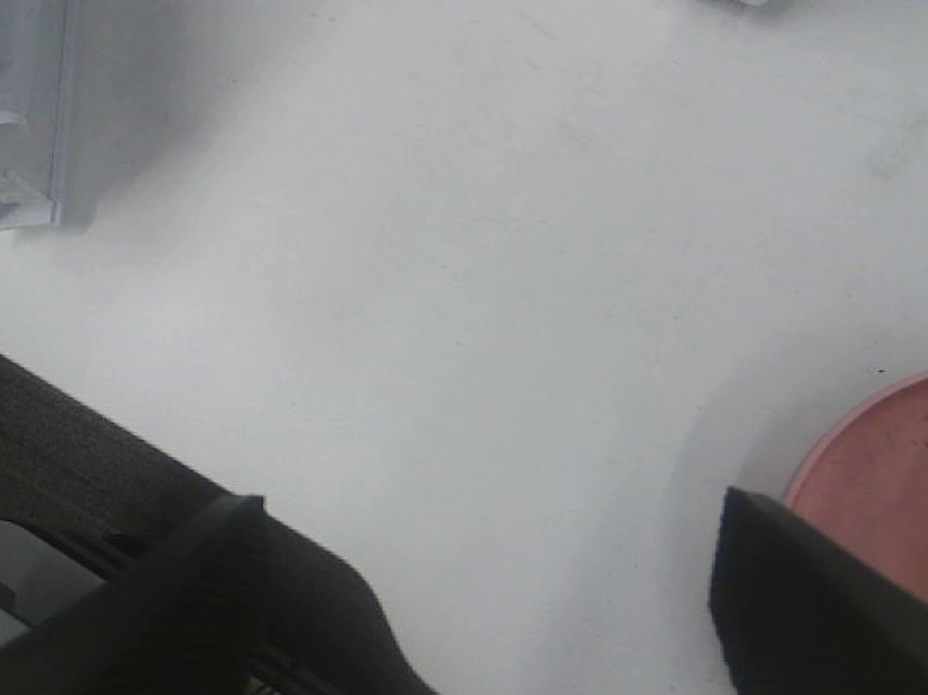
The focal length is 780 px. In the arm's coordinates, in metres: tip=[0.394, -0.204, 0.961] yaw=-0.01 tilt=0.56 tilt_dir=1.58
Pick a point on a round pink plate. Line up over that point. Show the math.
Round pink plate: at (887, 481)
Where the gripper would land: (483, 521)
Error right in the picture ≈ 0.167 m
Error up in the picture ≈ 0.017 m
Picture right, in the arm's axes = (cos(yaw), sin(yaw)) = (cos(-0.01), sin(-0.01)) = (1.000, -0.010)
Picture up, in the arm's axes = (-sin(yaw), cos(yaw)) = (0.010, 1.000)
Move = error right × picture right + error up × picture up = 0.167 × (1.000, -0.010) + 0.017 × (0.010, 1.000) = (0.167, 0.015) m
New position = tip + move = (0.394, -0.204) + (0.167, 0.015) = (0.561, -0.189) m
Distance to move = √(0.167² + 0.015²) = 0.168 m
Lined up before moving (within 0.02 m)? 0.168 ≥ 0.02, so no
